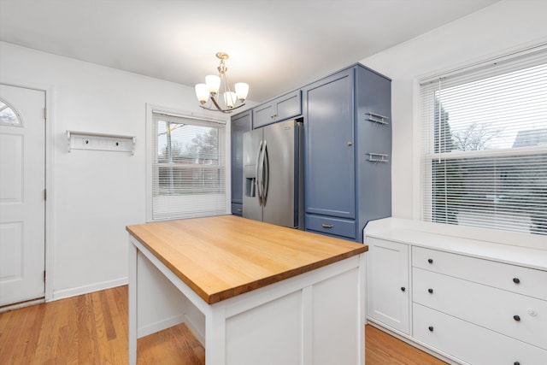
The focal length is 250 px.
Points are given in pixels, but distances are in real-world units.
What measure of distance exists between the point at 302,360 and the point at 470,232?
179cm

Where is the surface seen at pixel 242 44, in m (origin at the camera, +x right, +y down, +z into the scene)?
(-0.30, -1.34, 2.43)

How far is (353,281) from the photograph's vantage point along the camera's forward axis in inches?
48.0

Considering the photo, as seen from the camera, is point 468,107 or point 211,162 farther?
point 211,162

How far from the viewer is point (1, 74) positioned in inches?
95.4

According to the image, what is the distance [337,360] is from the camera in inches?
45.0

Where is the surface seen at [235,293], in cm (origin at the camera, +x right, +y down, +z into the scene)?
(-12, 34, 77)

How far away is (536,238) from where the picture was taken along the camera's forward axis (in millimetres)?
1715

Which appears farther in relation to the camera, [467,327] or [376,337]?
[376,337]

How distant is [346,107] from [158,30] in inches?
70.1

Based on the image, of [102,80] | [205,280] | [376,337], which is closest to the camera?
[205,280]

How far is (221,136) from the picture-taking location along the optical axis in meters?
3.91

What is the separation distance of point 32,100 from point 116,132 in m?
0.77

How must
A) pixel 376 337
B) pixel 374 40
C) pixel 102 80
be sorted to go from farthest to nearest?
pixel 102 80 > pixel 374 40 > pixel 376 337

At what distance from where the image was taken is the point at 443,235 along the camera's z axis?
2146 millimetres

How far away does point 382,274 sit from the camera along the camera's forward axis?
6.81 feet

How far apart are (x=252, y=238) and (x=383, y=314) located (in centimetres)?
143

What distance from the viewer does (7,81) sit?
2443 millimetres

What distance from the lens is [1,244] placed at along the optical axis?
8.02ft

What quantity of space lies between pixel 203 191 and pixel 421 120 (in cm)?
287

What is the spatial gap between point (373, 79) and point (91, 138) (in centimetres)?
306

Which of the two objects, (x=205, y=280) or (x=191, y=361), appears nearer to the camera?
(x=205, y=280)

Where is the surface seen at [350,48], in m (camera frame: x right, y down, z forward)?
(0.78, -1.35, 2.54)
